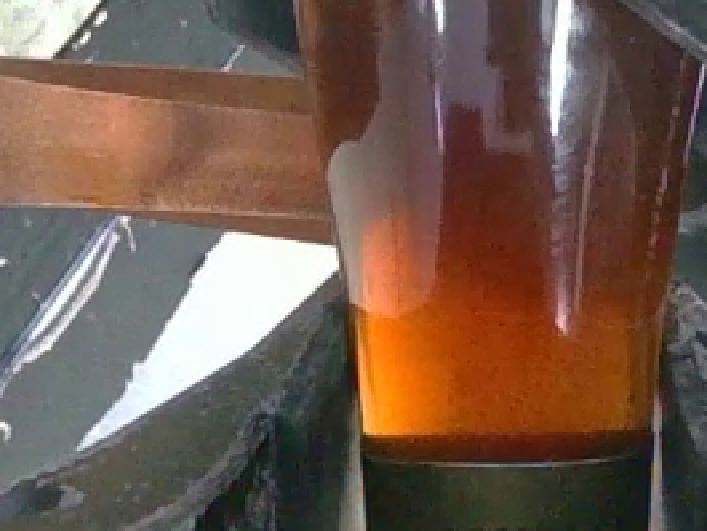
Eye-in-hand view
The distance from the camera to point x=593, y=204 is 104 mm.
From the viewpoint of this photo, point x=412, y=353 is 111 mm away.
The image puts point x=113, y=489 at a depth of 82 mm.
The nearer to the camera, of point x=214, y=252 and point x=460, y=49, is point x=460, y=49.
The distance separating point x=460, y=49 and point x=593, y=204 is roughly 19 mm.
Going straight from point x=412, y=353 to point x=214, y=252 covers 418 mm.
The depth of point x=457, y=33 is 98 mm.
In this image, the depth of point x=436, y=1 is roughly 98 mm.
